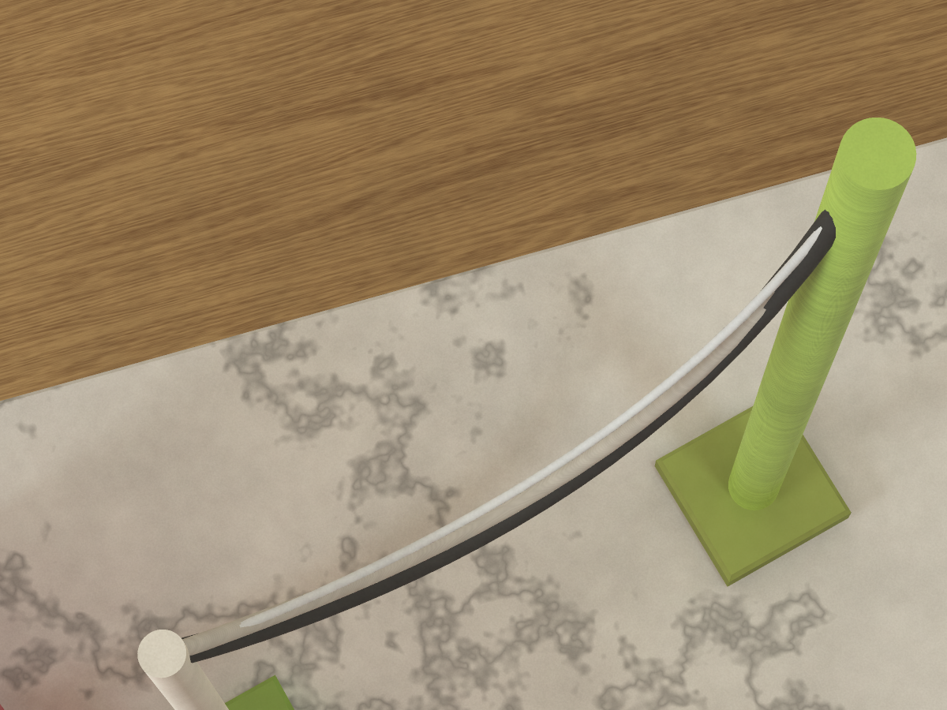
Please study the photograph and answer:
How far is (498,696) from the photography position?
3.919ft

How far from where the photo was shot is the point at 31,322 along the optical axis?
2081 mm

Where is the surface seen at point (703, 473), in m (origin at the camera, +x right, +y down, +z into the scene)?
(0.100, 0.051, 1.205)

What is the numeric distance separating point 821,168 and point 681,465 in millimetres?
936

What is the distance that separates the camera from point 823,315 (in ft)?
3.000

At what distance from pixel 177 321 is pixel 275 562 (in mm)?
886

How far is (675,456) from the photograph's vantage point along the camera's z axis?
1.207m

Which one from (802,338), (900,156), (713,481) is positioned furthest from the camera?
(713,481)

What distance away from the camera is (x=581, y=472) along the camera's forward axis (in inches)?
37.96

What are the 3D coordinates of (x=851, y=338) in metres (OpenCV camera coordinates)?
(0.168, -0.007, 1.236)

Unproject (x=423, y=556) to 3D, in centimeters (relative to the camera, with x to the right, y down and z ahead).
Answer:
(-1.7, 6.9, 95.5)

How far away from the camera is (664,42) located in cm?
213.5

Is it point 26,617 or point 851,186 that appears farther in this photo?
point 26,617

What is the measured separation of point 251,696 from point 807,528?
24.9 centimetres

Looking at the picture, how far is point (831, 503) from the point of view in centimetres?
120.0

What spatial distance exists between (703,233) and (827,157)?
879 millimetres

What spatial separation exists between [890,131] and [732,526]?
16.70 inches

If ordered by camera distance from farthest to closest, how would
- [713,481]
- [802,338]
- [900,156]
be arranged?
[713,481]
[802,338]
[900,156]

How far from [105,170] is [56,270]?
87 millimetres

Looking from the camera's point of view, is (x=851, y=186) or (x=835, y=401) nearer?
(x=851, y=186)

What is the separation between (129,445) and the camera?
1.227m

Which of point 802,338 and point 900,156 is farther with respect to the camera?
point 802,338

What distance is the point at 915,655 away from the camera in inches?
47.13
